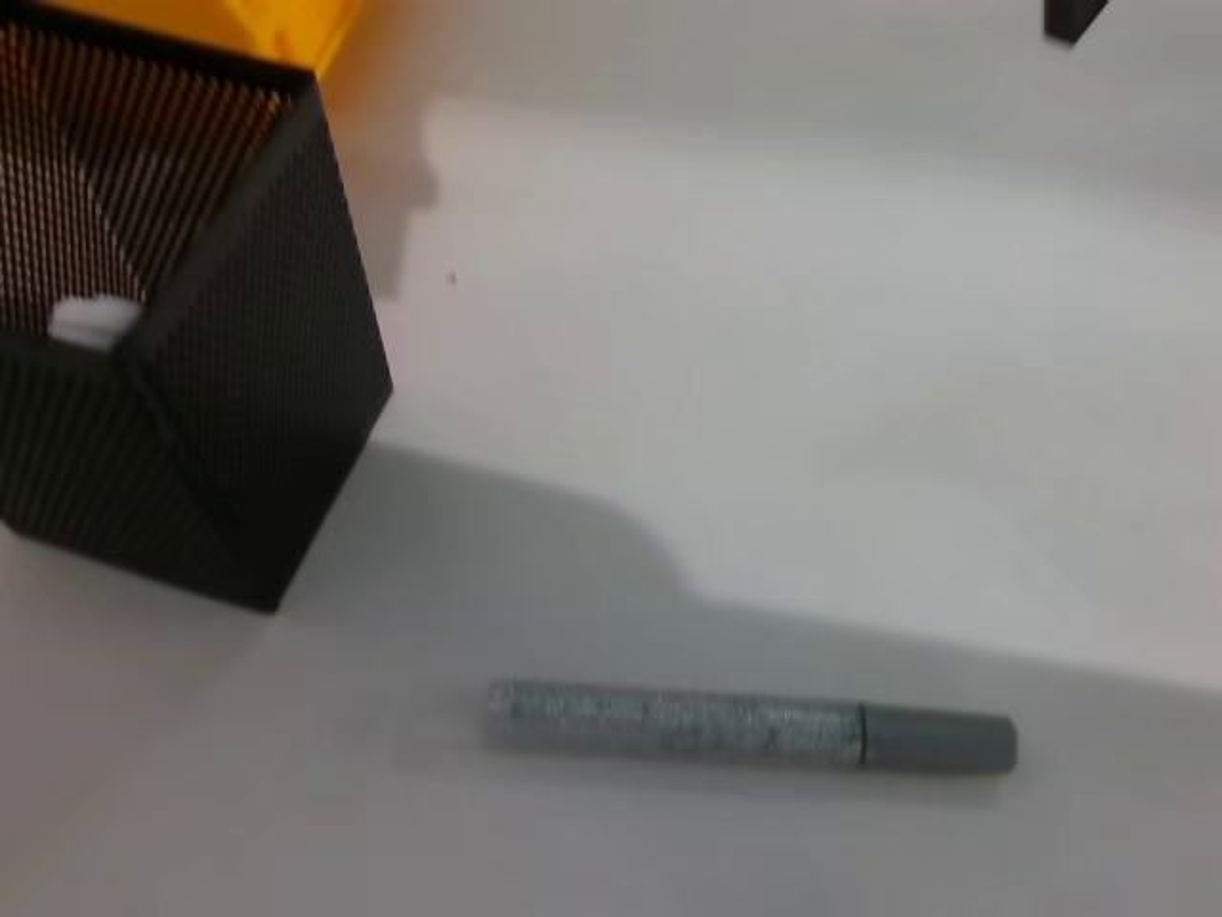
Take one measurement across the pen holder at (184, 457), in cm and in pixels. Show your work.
Physical size ≈ 11.7 cm
Edges: (195, 48), (195, 589)
Size in pixels = 589 − 48 = 541 px
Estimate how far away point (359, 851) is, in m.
0.250
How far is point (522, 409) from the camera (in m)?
0.311
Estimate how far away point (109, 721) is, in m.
0.264
